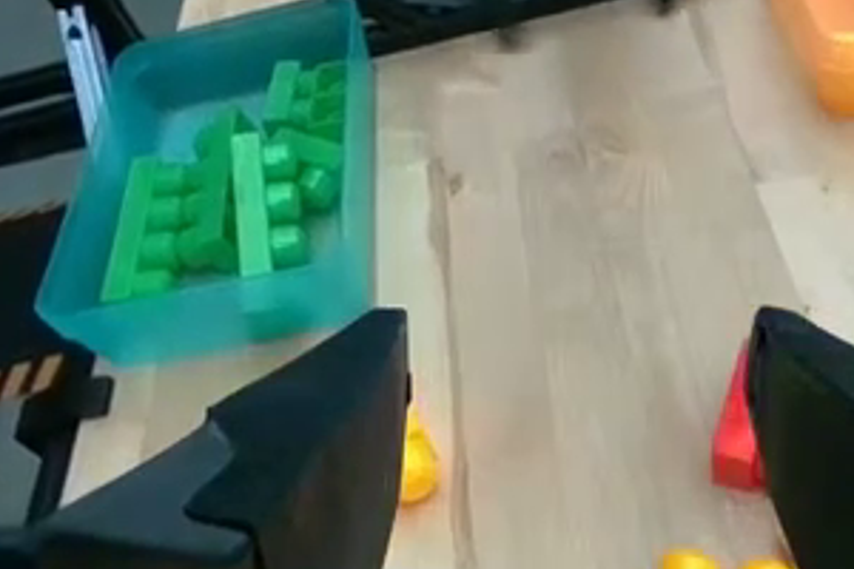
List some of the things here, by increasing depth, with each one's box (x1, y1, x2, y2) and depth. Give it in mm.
green toy block: [268, 225, 310, 270], 553 mm
green toy block: [265, 182, 302, 225], 567 mm
green toy block: [231, 134, 273, 279], 571 mm
green toy block: [262, 139, 302, 182], 576 mm
green toy block: [296, 165, 339, 213], 584 mm
green toy block: [276, 128, 344, 171], 600 mm
green toy block: [265, 60, 302, 128], 650 mm

